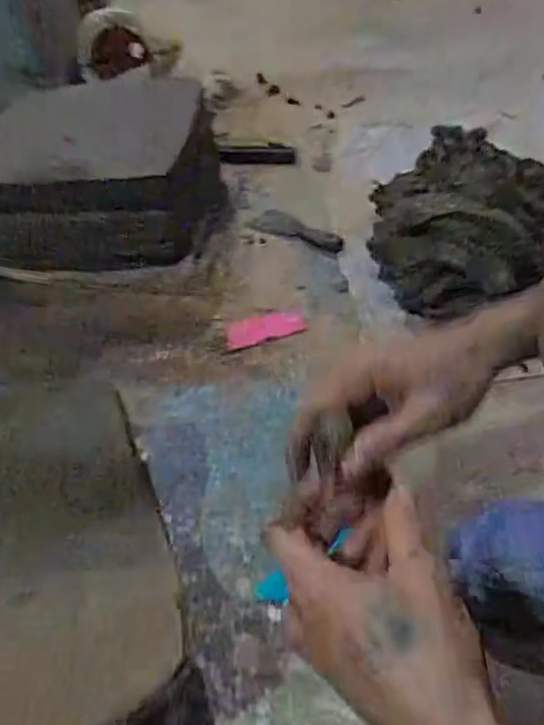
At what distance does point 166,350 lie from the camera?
0.834 meters

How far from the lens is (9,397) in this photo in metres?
0.638

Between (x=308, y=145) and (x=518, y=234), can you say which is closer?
(x=518, y=234)

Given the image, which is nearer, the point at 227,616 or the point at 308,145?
the point at 227,616

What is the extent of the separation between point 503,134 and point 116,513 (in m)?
1.047

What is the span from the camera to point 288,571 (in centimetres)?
31.6

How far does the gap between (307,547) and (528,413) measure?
0.440 metres

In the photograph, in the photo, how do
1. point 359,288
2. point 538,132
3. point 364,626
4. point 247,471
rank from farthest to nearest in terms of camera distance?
point 538,132
point 359,288
point 247,471
point 364,626

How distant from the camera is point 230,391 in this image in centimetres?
76.1

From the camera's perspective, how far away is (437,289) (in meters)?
0.798

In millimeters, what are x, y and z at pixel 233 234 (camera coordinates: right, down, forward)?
(-67, -224, 1042)

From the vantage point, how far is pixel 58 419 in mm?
647

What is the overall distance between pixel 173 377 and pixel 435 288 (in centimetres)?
36.7

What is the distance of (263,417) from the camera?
73.5 centimetres

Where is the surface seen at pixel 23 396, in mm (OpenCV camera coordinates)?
(-266, 35, 650)

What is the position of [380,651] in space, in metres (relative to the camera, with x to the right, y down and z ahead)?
(0.049, 0.130, 0.284)

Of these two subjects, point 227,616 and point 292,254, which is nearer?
point 227,616

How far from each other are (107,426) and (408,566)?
44.7cm

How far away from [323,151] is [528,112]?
1.365 feet

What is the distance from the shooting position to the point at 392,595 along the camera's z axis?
11.74 inches

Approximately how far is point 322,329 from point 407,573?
561mm

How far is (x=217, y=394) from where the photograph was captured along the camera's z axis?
757 mm

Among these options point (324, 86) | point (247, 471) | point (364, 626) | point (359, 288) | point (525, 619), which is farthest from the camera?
point (324, 86)
